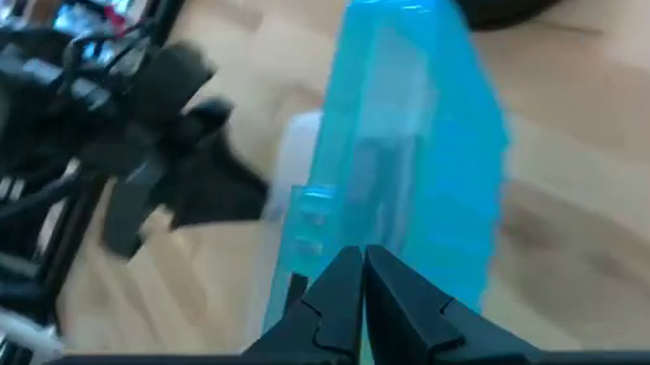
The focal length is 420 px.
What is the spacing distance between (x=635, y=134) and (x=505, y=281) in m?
0.10

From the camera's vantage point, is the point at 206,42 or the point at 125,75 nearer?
the point at 125,75

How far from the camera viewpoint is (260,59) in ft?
1.36

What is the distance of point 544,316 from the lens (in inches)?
8.19

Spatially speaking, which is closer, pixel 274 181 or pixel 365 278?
pixel 365 278

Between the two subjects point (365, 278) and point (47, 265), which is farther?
point (47, 265)

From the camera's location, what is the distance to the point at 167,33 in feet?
1.83

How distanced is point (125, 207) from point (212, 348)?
7.38 inches

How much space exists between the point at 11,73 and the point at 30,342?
50.5 cm

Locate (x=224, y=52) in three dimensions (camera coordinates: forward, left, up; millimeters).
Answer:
(462, 108, 140)

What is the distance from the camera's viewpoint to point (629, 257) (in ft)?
0.63

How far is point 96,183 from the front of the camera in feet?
1.98

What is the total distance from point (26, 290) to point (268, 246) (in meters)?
0.48

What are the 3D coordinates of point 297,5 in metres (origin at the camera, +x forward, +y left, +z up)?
(0.393, 0.025, 0.162)

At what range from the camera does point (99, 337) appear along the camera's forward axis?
0.52 meters

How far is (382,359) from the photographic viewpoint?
0.278ft

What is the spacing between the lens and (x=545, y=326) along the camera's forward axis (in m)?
0.21
